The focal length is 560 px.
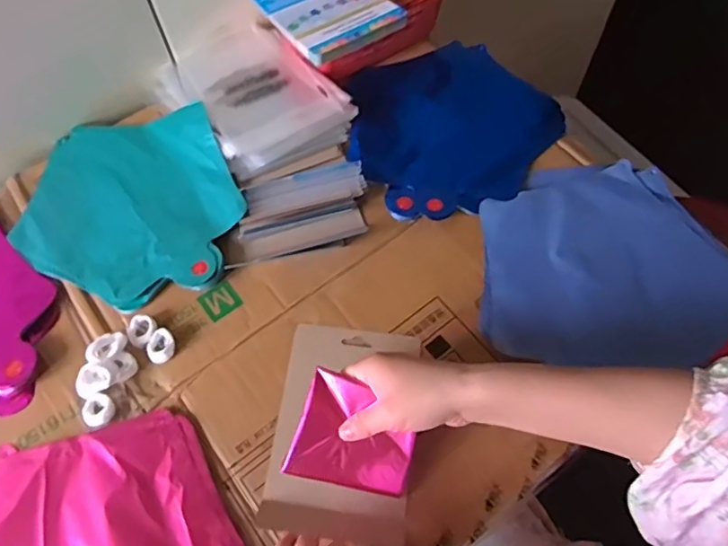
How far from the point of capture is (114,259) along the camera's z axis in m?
0.557

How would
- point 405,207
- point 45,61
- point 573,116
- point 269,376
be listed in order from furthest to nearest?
1. point 573,116
2. point 45,61
3. point 405,207
4. point 269,376

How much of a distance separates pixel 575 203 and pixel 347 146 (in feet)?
0.823

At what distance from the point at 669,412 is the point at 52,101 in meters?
0.694

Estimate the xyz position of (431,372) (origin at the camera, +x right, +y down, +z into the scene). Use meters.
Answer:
(0.049, 0.072, 0.406)

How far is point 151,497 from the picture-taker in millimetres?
444

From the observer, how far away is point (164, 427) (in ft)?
1.554

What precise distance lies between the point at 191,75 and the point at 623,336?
1.878 ft

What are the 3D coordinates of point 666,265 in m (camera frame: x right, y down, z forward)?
(0.299, -0.008, 0.555)

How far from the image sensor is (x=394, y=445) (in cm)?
43.7

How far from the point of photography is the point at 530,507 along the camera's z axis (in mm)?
630

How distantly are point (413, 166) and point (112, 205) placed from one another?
0.323m

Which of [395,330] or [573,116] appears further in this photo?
[573,116]

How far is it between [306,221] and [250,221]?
5.5cm

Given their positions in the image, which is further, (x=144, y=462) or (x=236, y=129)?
(x=236, y=129)

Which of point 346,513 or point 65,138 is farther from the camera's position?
point 65,138

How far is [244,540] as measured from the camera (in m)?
0.435

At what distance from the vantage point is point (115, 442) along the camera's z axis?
46.7 cm

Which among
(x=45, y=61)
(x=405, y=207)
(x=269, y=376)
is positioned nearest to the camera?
(x=269, y=376)

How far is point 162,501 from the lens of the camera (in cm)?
44.3

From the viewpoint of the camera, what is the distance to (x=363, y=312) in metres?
0.526

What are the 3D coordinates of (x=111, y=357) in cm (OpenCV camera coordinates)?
(-22.4, 7.5, 49.5)

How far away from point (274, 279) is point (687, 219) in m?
0.424
